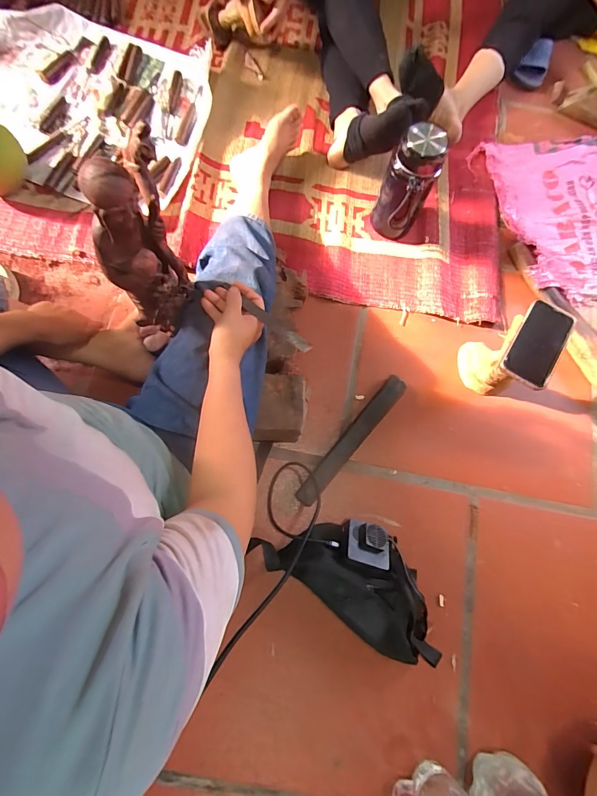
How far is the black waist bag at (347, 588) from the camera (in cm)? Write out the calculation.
Opposite edges: (257, 538), (433, 667)
True span ≈ 36.9 cm
Span in the image = √((433 − 257)² + (667 − 538)²) = 218 px
Focal length ≈ 370 px
Distance = focal length × true span ÷ span in the image = 370 × 36.9 ÷ 218 = 62.6 cm
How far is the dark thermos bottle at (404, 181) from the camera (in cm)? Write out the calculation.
Opposite edges: (437, 126), (378, 234)
True span ≈ 25.4 cm
Span in the image = √((437 − 378)² + (234 − 126)²) = 123 px
Distance = focal length × true span ÷ span in the image = 370 × 25.4 ÷ 123 = 76.4 cm
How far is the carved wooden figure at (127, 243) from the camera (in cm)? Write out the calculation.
Opposite edges: (122, 149), (172, 332)
True span ≈ 24.1 cm
Span in the image = √((172 − 122)² + (332 − 149)²) = 190 px
Distance = focal length × true span ÷ span in the image = 370 × 24.1 ÷ 190 = 46.9 cm
